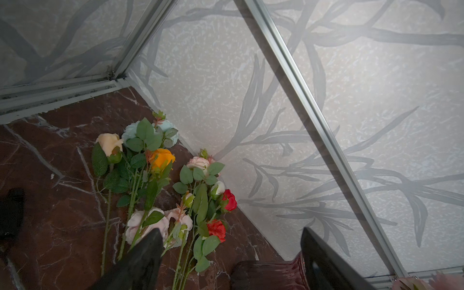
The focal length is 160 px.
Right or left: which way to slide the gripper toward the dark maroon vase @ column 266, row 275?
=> right
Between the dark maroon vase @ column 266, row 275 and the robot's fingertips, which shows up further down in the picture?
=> the dark maroon vase @ column 266, row 275
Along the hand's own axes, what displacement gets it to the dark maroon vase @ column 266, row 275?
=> right 0.091m, down 0.369m, forward 0.164m
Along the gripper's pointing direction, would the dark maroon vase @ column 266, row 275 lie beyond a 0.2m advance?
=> no
